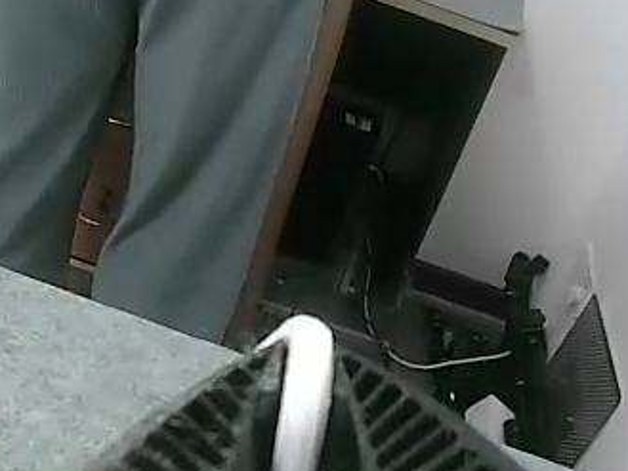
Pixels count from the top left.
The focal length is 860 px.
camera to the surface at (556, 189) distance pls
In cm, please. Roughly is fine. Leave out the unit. 186
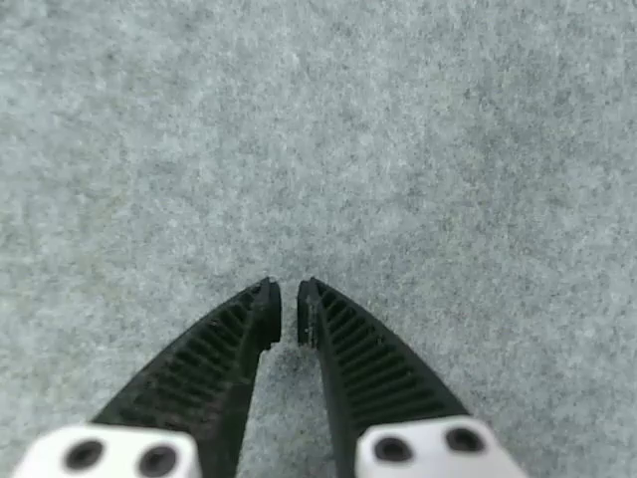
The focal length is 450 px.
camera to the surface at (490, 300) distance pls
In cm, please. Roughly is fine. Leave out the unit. 15
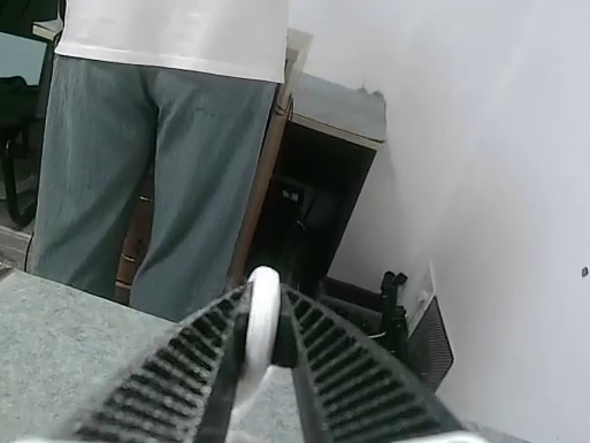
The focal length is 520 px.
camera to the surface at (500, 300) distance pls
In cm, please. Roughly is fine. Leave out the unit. 118
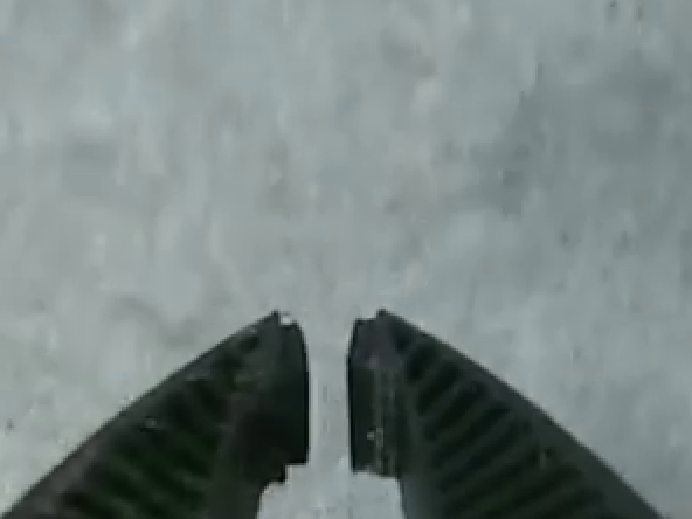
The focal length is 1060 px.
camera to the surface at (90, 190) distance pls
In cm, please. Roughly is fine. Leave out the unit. 19
